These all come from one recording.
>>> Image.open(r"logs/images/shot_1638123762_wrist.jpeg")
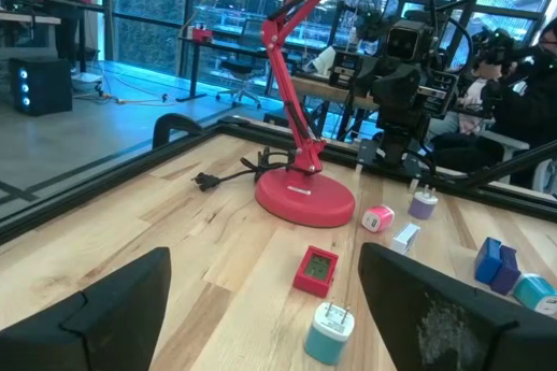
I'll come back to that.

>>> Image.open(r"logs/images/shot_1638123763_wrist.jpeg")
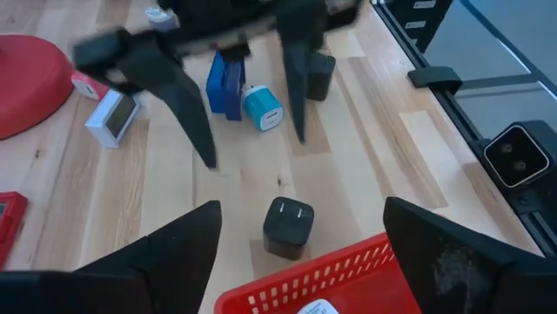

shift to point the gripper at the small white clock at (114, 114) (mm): left by 166, up by 6
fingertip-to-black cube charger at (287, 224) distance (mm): 88
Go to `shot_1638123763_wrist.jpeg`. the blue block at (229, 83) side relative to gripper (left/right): left
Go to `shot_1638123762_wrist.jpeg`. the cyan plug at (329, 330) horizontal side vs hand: right
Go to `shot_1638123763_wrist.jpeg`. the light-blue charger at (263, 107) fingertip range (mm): 178
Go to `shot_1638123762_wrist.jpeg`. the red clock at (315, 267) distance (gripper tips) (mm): 274
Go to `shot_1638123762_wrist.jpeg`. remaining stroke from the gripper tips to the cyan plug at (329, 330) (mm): 116
